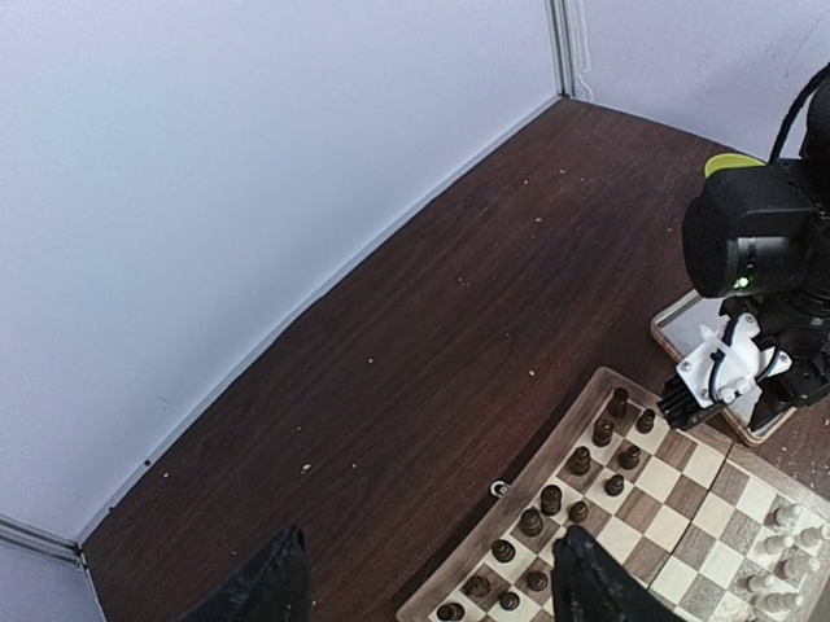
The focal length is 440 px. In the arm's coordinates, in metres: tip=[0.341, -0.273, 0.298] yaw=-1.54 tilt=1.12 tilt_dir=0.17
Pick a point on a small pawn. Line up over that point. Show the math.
Small pawn: at (776, 543)
Spot straight below the gripper: (520, 595)
Error right in the image ≈ 0.215 m
Error up in the image ≈ -0.001 m
Image right, in the arm's axes = (cos(yaw), sin(yaw)) = (cos(-1.54), sin(-1.54)) = (0.031, -1.000)
Image up, in the arm's axes = (-sin(yaw), cos(yaw)) = (1.000, 0.031)
Move = error right × image right + error up × image up = 0.215 × (0.031, -1.000) + (-0.001) × (1.000, 0.031) = (0.006, -0.215) m
New position = tip + move = (0.341, -0.273) + (0.006, -0.215) = (0.347, -0.488) m
Distance to move = √(0.006² + (-0.215)²) = 0.215 m
Lined up already (within 0.02 m)? 0.215 ≥ 0.02, so no
